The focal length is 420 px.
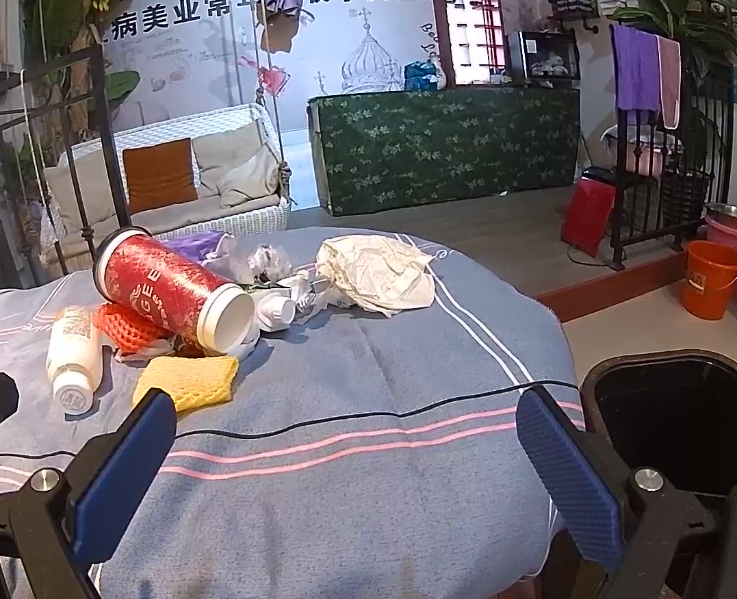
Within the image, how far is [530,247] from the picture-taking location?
182.7cm

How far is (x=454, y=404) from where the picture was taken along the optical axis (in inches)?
12.09

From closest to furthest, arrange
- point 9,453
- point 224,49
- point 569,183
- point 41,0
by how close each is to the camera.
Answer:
1. point 9,453
2. point 41,0
3. point 224,49
4. point 569,183

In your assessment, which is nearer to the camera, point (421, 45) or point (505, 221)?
point (505, 221)

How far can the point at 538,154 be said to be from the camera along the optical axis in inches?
102.86

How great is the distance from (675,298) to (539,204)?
3.602 feet

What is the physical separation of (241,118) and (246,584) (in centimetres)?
209.1

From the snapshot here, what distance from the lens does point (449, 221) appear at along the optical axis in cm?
224.0

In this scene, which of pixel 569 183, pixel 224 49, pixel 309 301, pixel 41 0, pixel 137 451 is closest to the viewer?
pixel 137 451

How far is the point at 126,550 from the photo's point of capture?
198mm

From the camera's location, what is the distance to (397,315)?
0.442 m

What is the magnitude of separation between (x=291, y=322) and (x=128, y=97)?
2658mm

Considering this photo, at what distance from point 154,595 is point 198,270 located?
0.308m

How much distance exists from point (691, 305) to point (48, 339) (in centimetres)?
200.6

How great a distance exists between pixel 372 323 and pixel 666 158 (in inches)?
68.02

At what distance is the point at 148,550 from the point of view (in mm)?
200

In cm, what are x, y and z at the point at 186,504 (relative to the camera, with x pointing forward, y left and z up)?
(23.6, 11.8, -13.7)

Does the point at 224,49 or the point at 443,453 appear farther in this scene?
the point at 224,49

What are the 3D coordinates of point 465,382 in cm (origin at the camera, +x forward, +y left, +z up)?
(32.9, -7.8, -6.7)

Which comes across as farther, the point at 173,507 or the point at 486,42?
the point at 486,42

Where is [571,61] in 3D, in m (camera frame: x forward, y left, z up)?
(2.474, -1.515, 1.708)

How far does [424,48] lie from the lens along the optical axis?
100.90 inches

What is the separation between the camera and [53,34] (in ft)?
4.541
